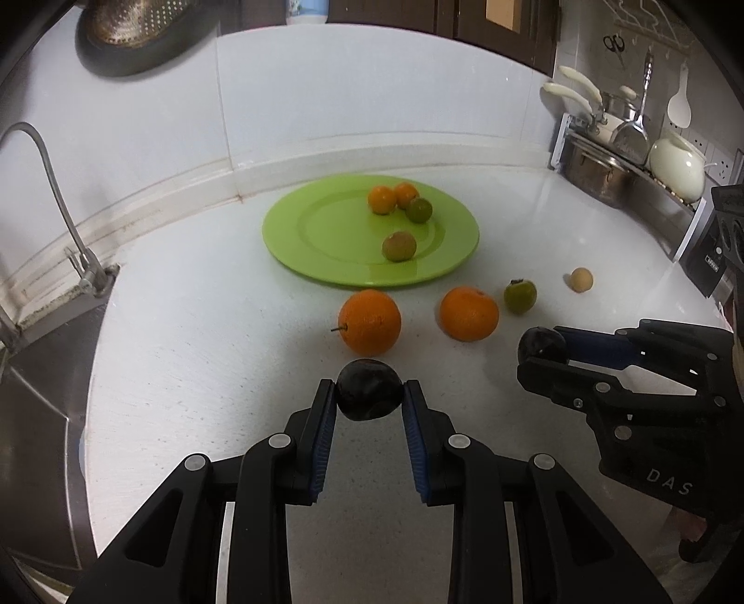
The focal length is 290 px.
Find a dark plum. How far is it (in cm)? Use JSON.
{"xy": [370, 389], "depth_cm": 10.9}
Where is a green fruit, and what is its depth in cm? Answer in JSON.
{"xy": [520, 296], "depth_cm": 20.2}
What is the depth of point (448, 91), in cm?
35.7
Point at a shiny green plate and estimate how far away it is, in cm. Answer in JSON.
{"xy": [298, 223], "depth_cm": 27.5}
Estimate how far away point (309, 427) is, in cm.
8.7
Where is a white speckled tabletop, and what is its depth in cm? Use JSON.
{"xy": [209, 325], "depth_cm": 20.0}
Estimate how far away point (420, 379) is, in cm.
17.5
